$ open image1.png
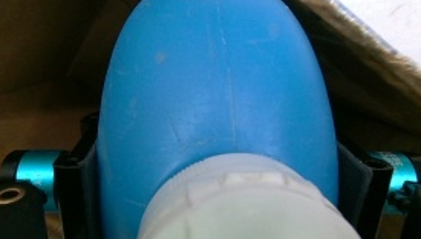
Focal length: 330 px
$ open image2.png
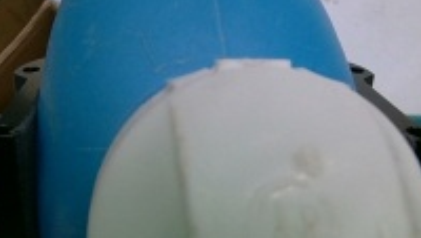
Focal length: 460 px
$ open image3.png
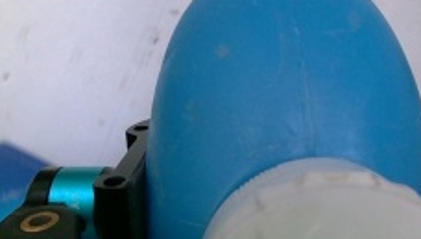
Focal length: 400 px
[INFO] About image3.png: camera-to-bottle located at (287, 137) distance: 3.2in.
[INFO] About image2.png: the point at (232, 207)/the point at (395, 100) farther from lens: The point at (395, 100).
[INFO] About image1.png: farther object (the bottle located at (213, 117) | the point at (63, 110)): The point at (63, 110).
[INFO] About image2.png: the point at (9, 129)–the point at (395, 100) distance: 16.7in.
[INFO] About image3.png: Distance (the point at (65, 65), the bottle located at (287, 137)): 13.9in.
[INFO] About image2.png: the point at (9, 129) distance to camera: 3.1in.
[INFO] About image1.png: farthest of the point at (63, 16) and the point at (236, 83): The point at (63, 16).
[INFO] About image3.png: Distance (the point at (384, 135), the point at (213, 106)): 1.5in.
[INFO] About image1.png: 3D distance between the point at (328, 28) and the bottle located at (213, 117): 1.6in.
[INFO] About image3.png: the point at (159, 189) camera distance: 3.6in.
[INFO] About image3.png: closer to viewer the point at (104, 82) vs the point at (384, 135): The point at (384, 135).
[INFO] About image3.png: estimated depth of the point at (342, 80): 3.4in.
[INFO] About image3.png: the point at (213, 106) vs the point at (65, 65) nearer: The point at (213, 106).
